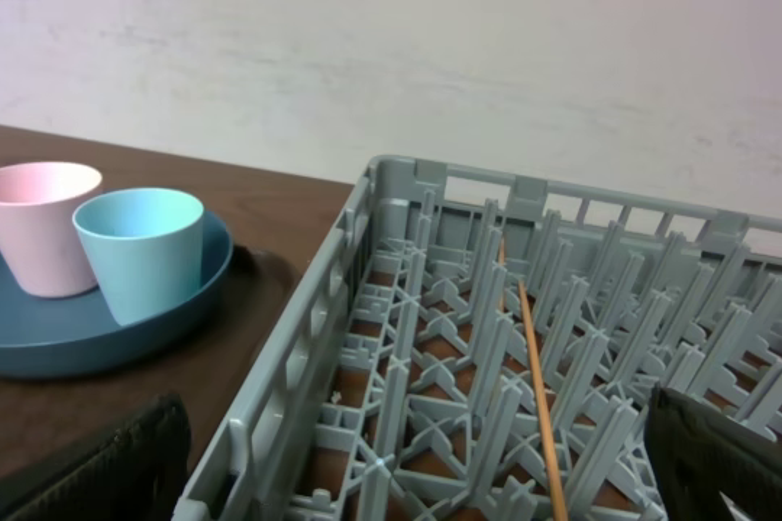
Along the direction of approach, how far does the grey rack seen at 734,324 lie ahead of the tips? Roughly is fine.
~20 cm
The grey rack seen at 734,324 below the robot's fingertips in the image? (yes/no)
no
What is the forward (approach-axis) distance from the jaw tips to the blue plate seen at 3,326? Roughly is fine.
~20 cm
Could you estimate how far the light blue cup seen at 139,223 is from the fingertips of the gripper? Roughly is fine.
~31 cm
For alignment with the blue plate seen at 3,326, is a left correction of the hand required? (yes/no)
yes
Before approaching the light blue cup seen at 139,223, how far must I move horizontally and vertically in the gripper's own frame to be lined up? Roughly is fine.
19 cm left, 5 cm down
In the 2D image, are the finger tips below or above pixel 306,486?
above
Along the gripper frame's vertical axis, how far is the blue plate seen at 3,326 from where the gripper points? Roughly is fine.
10 cm down
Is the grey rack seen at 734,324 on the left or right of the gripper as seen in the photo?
right
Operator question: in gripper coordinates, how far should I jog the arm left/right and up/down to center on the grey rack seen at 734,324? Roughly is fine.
22 cm right, 10 cm down
